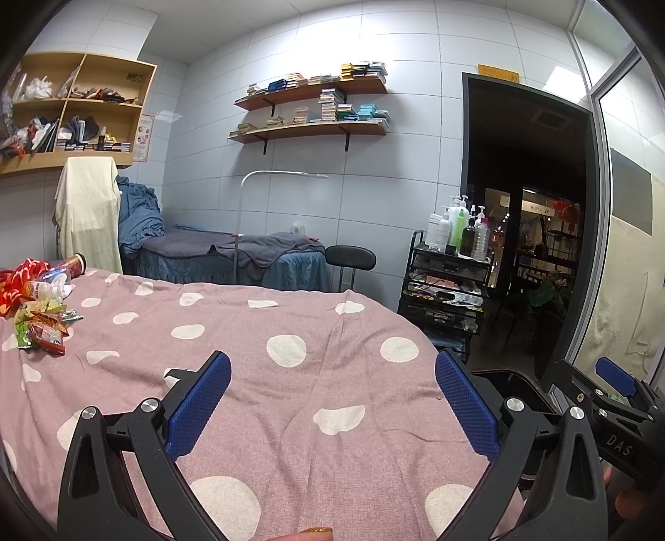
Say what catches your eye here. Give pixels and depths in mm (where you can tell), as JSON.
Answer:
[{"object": "black stool", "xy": [349, 258], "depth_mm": 1526}, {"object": "crushed plastic bottle", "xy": [50, 285]}, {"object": "pink polka-dot bed", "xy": [291, 375], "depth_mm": 375}, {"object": "can", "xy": [77, 264]}]

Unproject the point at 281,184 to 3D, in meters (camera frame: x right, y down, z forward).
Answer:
(-0.386, -0.700, 1.765)

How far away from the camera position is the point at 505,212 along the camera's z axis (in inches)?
138.50

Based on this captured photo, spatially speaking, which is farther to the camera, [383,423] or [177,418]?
[383,423]

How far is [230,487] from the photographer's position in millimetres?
144

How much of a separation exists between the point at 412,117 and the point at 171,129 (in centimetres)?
278.6

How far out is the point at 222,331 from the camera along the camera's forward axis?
43.7 centimetres

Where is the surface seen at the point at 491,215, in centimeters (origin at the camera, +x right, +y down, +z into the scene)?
(267.9, -108.2, 363.4)

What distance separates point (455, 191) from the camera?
51.25 inches

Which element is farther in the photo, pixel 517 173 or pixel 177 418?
pixel 517 173

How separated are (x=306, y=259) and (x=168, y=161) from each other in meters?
2.478

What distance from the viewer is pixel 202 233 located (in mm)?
1853

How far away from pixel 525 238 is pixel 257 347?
15.103 feet

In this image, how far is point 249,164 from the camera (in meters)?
1.854

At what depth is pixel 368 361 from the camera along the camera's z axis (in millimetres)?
405

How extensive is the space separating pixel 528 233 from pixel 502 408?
4.725 metres

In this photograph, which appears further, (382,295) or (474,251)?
(382,295)

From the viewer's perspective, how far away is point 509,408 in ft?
0.198
